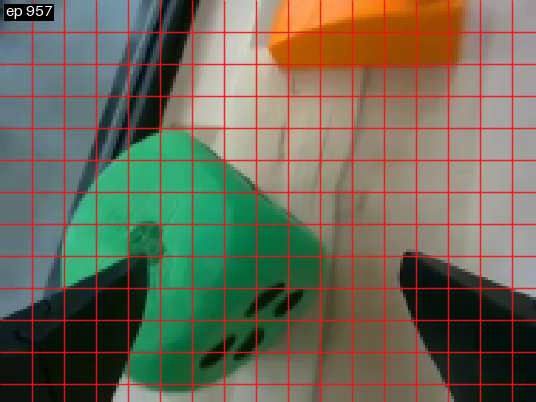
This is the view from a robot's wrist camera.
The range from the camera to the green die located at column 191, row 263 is 10 cm.
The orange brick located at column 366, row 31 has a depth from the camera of 17 cm.
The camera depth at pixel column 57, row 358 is 6 cm.
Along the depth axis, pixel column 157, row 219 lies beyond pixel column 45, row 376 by 5 cm.
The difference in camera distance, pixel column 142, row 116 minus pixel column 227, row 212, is 11 cm.
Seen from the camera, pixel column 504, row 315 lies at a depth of 7 cm.
